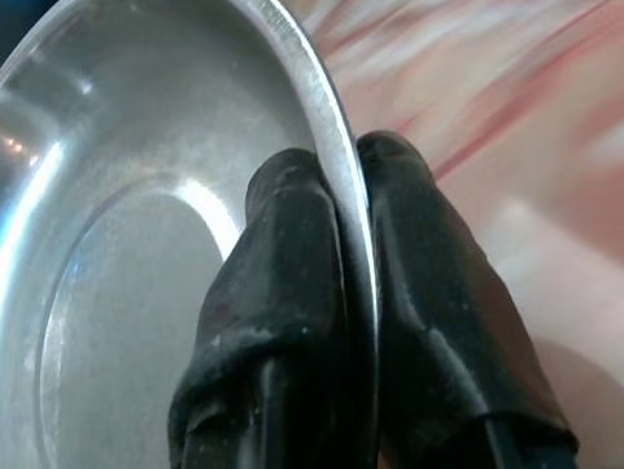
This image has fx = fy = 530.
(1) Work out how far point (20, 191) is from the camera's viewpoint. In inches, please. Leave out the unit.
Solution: 7.5
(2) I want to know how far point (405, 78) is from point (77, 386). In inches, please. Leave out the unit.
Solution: 8.7
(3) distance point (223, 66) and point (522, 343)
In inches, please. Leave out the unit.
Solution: 3.9
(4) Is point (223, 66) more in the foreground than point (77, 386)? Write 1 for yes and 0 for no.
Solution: 1
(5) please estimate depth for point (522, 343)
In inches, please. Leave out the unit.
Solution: 2.6
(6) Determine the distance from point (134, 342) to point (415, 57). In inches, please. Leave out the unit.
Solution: 8.8
